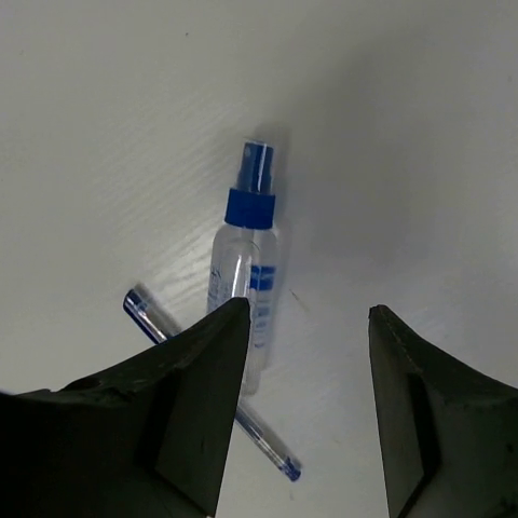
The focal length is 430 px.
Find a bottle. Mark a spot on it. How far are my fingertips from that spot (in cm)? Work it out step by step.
Where the fingertips would meet: pixel (306, 310), depth: about 14.9 cm
Bottle: pixel (245, 247), depth: about 22.1 cm
Ahead = object depth - fingertip depth = 22.1 - 14.9 = 7.2 cm
Right of the fingertips: about -3.5 cm
Down from the fingertips: about -2.5 cm
Straight-line distance = sqrt(ahead^2 + right^2 + down^2) = sqrt(7.2^2 + (-3.5)^2 + (-2.5)^2) = 8.4 cm
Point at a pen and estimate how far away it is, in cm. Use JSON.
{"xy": [140, 304], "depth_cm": 22.7}
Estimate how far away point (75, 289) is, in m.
0.226
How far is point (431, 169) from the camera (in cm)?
21.4
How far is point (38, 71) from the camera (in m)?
0.196
